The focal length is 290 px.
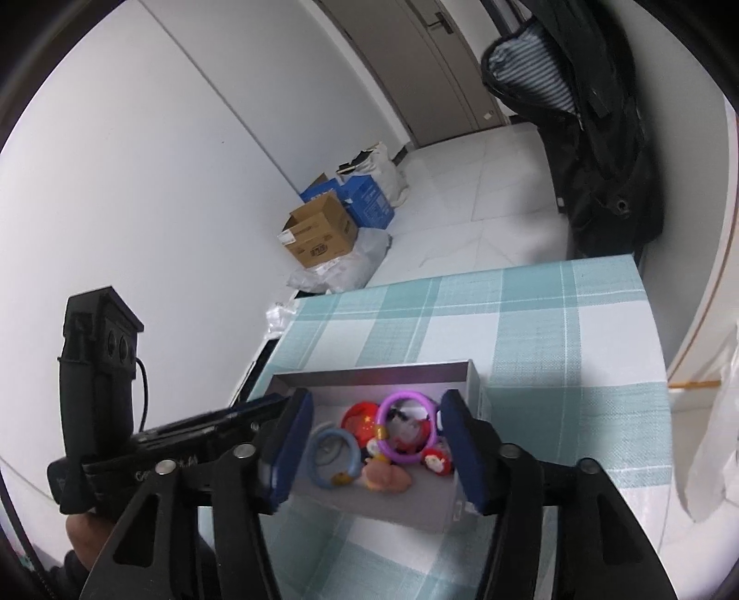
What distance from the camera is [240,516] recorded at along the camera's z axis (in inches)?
1.87

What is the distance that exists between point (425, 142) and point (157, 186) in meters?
2.155

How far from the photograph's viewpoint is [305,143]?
1.320 m

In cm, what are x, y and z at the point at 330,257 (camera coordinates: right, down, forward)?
(-20.0, -26.8, 118.2)

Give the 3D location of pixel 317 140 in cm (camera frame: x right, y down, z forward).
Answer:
(-34.9, -104.9, 139.1)

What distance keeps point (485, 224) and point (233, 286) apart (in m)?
1.048

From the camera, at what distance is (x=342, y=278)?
1094 millimetres

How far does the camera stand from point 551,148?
0.310 m

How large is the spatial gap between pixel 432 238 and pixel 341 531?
114.7 centimetres

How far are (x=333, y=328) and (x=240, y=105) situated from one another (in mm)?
1345

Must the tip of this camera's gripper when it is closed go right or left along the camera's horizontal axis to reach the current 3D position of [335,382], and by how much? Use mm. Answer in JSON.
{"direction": "left", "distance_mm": 36}

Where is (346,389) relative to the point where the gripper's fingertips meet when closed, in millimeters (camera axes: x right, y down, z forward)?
(-27, 21, 101)

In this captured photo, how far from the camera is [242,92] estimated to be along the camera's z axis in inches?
37.33

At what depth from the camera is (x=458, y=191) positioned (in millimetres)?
1322

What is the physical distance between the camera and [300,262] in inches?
48.40

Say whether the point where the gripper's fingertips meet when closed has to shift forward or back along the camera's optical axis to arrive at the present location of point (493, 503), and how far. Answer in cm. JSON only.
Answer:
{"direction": "back", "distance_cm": 7.0}

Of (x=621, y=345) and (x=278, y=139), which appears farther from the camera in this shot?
(x=278, y=139)

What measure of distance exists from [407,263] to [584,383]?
1.018m

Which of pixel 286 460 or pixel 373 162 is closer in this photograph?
pixel 286 460

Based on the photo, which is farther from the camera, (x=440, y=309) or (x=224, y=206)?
(x=224, y=206)

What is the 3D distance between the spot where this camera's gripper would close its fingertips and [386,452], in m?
0.081

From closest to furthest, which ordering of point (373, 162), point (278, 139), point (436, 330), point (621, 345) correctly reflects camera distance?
point (621, 345) < point (436, 330) < point (278, 139) < point (373, 162)

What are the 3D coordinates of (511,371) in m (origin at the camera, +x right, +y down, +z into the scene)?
(0.103, 0.039, 0.201)

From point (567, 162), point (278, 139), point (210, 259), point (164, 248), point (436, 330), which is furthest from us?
point (278, 139)

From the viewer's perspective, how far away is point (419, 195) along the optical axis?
151.2 centimetres

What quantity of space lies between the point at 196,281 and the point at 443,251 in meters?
0.959

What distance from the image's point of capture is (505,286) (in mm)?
258
